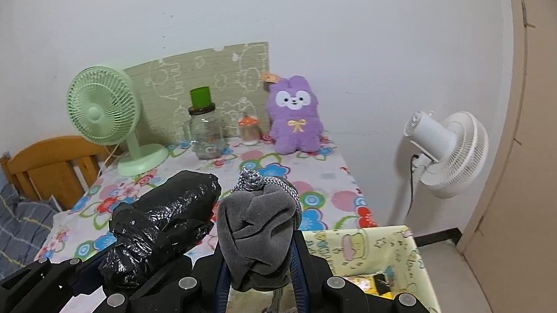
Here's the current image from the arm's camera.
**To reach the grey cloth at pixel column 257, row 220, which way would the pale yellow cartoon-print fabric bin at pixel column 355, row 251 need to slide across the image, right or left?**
Left.

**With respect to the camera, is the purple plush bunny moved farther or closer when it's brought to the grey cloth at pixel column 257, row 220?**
Closer.

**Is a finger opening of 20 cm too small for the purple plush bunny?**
No.

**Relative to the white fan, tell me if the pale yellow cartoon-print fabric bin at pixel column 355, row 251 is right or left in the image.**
Left.

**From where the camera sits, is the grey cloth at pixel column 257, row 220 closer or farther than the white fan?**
Closer.

